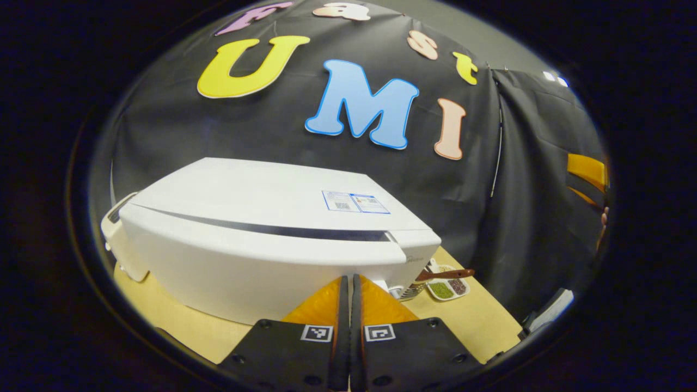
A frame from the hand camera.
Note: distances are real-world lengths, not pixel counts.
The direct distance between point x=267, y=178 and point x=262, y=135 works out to 271 millimetres.
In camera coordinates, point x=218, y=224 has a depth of 136 millimetres.
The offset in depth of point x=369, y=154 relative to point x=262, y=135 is 145 millimetres.
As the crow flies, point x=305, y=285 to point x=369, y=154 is 526 millimetres.
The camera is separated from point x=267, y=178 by 267 millimetres.
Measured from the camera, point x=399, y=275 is 216 millimetres away.
